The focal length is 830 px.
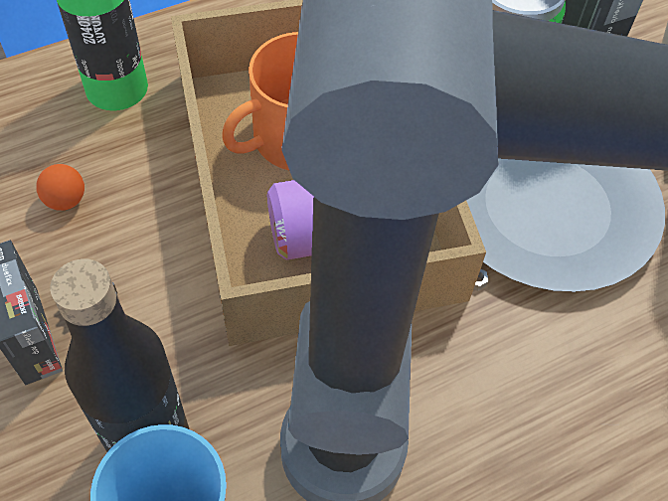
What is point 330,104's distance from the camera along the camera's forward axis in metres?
0.249

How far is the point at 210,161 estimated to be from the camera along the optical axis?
754mm

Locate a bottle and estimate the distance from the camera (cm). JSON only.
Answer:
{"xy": [112, 357], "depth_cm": 45.9}

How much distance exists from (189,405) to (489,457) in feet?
0.749

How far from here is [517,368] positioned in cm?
65.6

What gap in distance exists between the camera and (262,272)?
69.3cm

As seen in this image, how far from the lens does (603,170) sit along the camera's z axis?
2.483ft

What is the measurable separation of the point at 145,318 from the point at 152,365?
19.0 cm

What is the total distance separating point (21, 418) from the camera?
0.620 meters

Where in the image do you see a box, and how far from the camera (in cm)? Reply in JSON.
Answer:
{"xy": [16, 312], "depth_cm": 58.5}

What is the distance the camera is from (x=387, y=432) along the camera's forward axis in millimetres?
471

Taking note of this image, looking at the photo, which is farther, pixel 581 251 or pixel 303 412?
pixel 581 251

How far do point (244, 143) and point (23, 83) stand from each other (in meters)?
0.243

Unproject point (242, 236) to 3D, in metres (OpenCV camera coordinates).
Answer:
(-0.079, -0.012, 0.712)

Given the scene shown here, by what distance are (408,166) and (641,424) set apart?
449mm

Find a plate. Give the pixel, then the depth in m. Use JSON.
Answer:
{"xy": [568, 223], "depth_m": 0.729}

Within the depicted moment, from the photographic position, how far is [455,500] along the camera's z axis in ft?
1.963

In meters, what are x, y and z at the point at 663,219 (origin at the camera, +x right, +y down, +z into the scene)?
(0.282, -0.027, 0.718)
